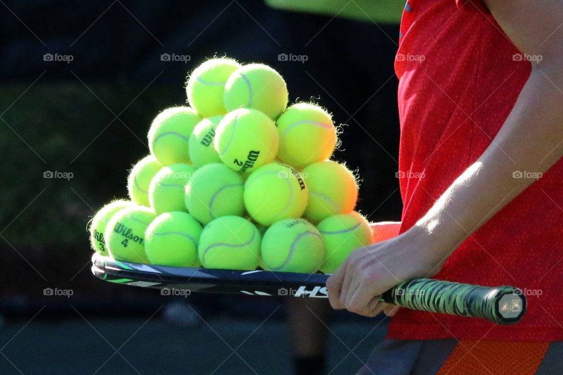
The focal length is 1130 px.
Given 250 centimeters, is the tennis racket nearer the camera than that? yes
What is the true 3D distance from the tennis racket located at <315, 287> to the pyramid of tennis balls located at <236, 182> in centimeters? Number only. 25.8
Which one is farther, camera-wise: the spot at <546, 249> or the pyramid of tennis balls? pyramid of tennis balls
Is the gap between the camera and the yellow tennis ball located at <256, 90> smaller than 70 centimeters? no
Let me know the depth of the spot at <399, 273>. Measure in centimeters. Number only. 102.6
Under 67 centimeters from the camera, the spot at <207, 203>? no
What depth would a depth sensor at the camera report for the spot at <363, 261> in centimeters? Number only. 105.0
